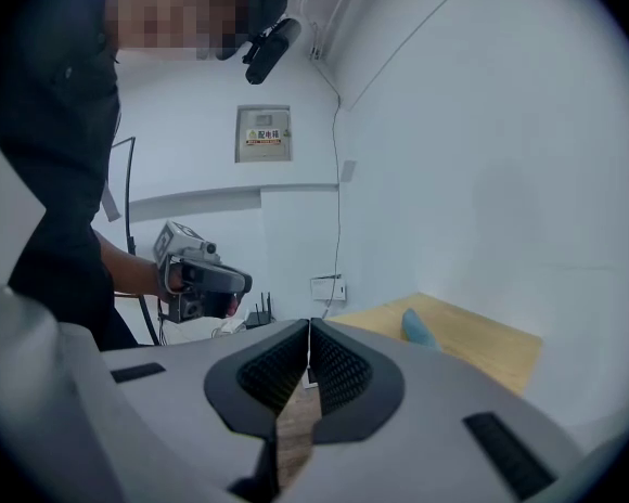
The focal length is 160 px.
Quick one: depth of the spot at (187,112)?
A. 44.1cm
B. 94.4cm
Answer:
B
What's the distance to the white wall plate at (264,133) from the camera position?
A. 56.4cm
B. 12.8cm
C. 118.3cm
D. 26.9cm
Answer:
C
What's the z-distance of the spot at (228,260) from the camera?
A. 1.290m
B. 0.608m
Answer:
A
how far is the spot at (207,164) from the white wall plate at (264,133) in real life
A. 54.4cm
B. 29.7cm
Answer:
A
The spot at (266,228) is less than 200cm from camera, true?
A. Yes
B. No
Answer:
A
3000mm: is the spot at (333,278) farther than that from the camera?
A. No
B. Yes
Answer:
A
